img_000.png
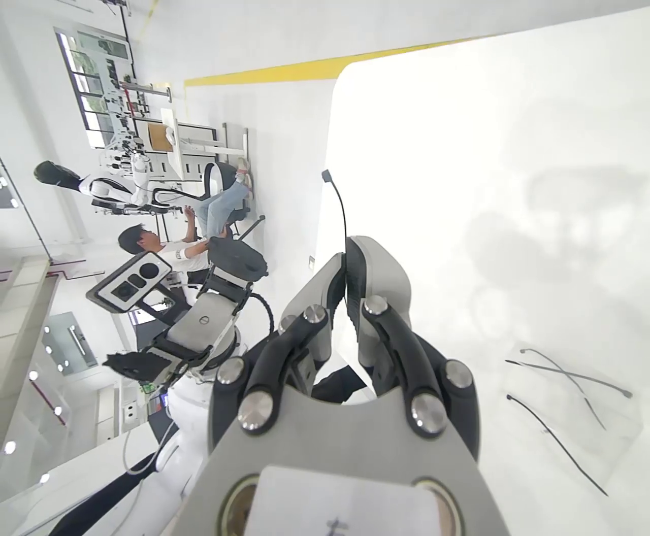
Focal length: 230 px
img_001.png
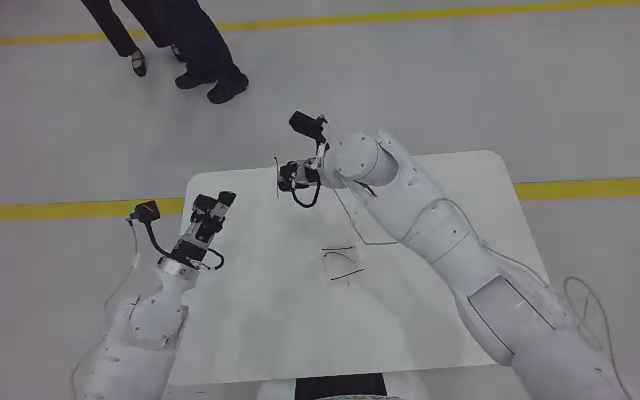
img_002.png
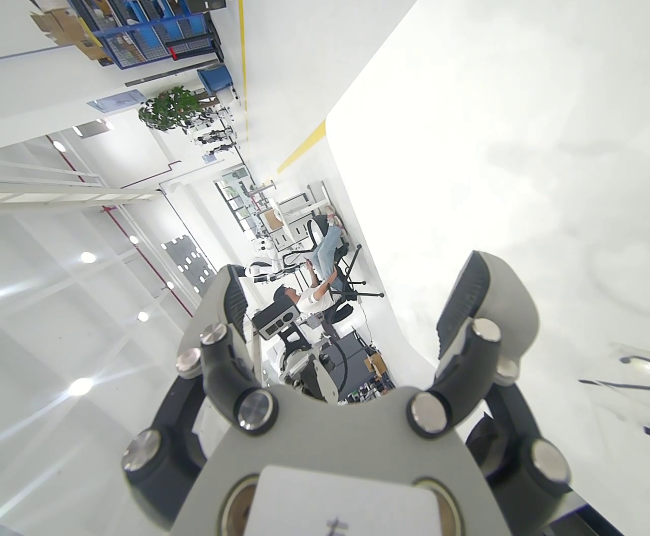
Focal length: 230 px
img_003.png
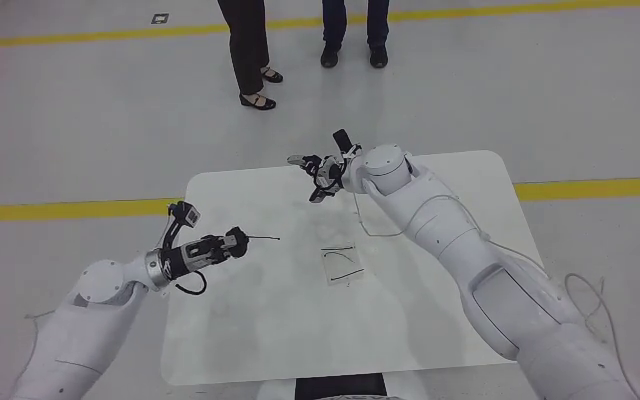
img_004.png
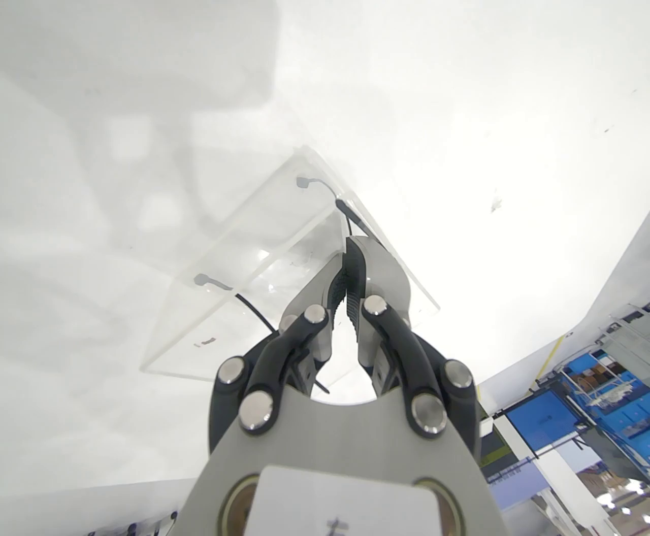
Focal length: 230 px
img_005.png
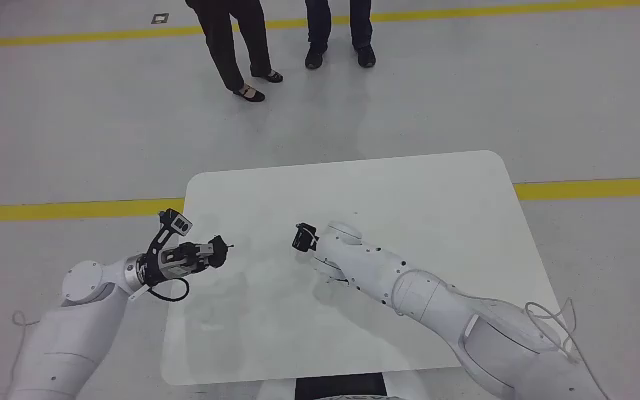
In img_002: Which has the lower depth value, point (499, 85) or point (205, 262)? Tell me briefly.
That's point (499, 85).
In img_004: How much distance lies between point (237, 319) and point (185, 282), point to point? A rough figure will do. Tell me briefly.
I'd say 4 centimetres.
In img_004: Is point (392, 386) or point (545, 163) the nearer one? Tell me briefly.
Point (392, 386) is closer to the camera.
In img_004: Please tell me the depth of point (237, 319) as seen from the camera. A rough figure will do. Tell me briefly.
Roughly 14 centimetres from the viewpoint.
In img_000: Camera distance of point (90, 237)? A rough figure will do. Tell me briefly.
I'd say 436 centimetres.
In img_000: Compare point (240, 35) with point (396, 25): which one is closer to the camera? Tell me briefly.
Point (396, 25), I think.
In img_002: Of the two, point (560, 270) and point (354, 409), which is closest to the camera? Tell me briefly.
Point (354, 409) is nearer.
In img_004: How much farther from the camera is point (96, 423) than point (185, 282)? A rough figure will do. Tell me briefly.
Point (96, 423) is 4 centimetres farther back.
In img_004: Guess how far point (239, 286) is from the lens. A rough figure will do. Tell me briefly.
12 centimetres.
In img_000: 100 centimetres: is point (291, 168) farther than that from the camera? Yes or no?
yes
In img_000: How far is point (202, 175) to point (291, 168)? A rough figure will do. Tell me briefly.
Approximately 152 centimetres.
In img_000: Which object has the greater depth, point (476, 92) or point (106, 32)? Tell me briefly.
I'd go with point (106, 32).
